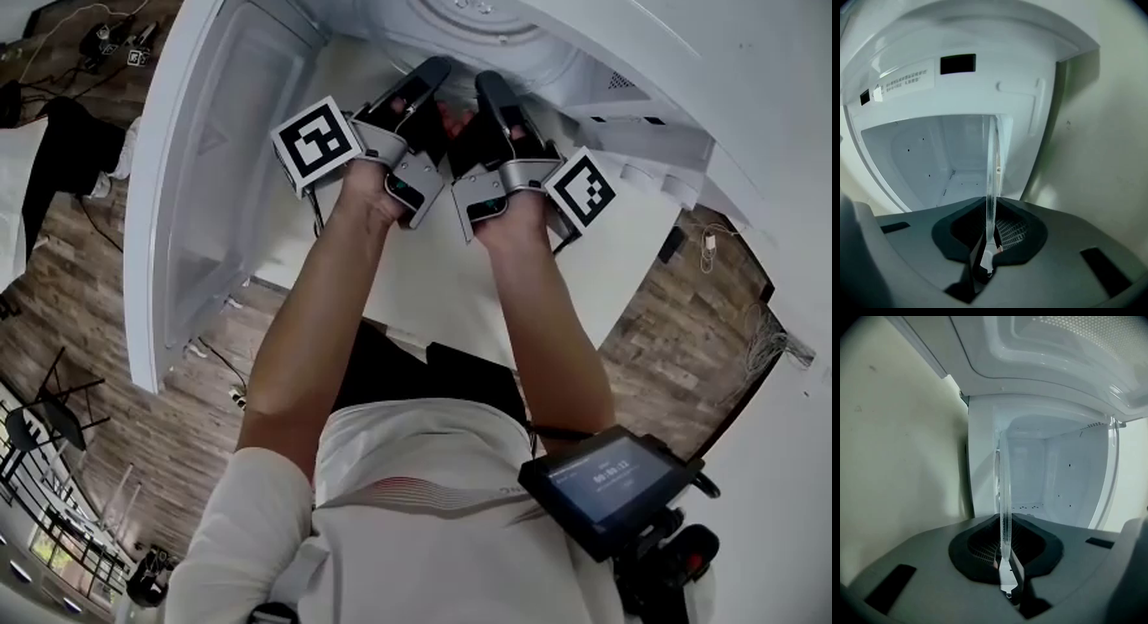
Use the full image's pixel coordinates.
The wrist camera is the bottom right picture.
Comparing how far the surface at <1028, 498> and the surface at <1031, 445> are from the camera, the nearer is the surface at <1031, 445>.
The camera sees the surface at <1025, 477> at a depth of 308 millimetres.
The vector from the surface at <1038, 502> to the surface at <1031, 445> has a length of 220 millimetres.
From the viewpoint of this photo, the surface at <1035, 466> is 293 millimetres away.
